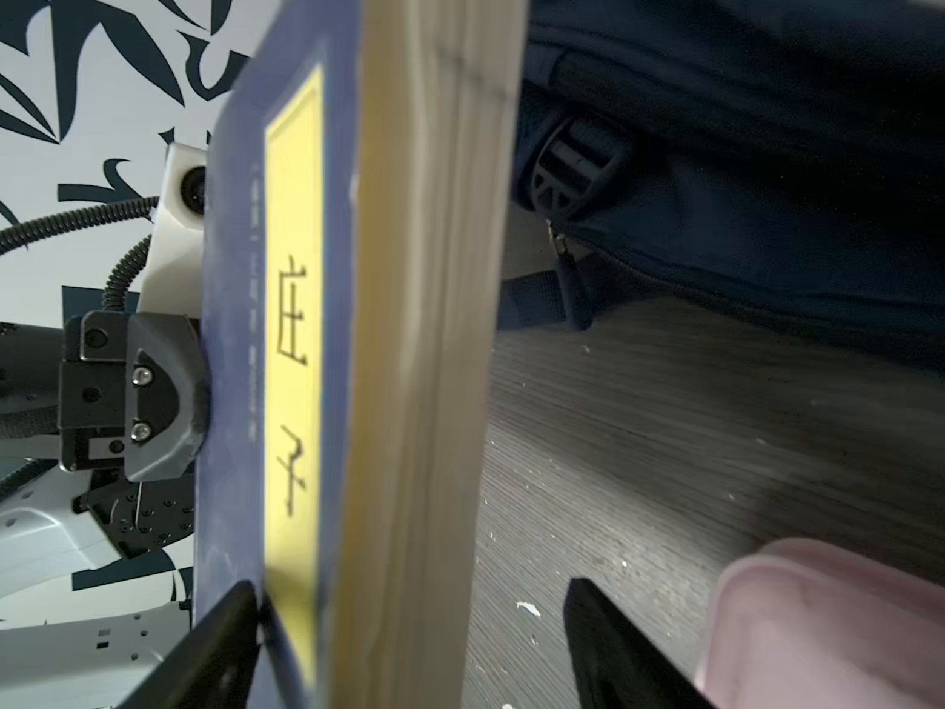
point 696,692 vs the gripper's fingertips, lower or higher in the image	Lower.
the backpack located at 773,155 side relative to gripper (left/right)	Right.
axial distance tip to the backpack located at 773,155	46 mm.
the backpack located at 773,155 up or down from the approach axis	Up.
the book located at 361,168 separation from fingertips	86 mm.
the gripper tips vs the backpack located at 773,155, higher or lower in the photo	Lower.
